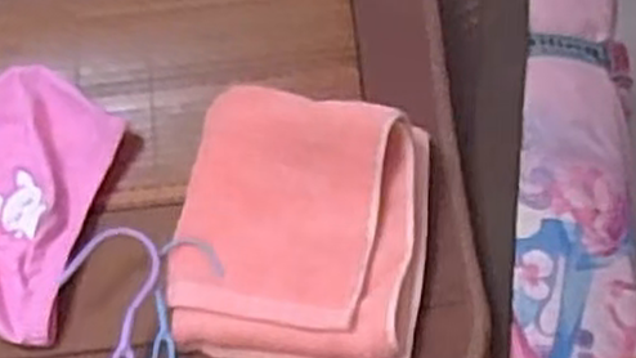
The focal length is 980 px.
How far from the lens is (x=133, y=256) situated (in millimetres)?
725

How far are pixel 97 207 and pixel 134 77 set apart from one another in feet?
0.360

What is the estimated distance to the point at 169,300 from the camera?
2.230 ft

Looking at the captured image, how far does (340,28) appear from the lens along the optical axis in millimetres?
794

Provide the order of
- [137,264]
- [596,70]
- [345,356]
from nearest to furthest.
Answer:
[345,356]
[137,264]
[596,70]

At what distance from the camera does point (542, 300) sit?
71.6cm

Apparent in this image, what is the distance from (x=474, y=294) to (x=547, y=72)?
0.250 meters

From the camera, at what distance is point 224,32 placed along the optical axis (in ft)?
2.606

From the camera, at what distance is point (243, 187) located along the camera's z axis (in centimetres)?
69.4

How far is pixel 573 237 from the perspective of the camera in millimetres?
753

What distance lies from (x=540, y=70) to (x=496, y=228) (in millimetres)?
174

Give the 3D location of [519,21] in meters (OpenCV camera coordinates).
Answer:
(0.172, -0.135, 0.829)

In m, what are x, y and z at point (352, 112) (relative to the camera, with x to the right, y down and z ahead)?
(0.024, -0.046, 0.678)

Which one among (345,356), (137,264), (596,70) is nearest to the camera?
(345,356)

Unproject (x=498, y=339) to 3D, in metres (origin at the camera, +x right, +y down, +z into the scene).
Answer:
(0.126, 0.111, 0.674)

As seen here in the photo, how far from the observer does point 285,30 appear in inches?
31.26

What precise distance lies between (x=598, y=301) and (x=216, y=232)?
292mm

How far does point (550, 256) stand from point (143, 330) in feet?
1.023

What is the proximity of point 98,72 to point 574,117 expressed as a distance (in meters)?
0.397

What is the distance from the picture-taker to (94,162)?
0.743m

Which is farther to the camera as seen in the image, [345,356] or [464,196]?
[464,196]

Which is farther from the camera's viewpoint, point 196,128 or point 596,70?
point 596,70

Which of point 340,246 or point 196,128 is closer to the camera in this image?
point 340,246
